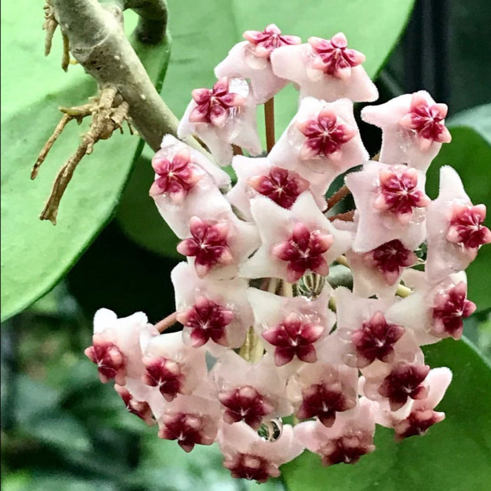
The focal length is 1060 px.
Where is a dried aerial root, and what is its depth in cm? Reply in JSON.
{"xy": [99, 129], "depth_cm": 15.4}
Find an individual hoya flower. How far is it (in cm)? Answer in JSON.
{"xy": [293, 240], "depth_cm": 14.2}
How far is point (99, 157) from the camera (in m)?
0.199
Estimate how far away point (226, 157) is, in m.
0.154
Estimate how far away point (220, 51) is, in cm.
21.6
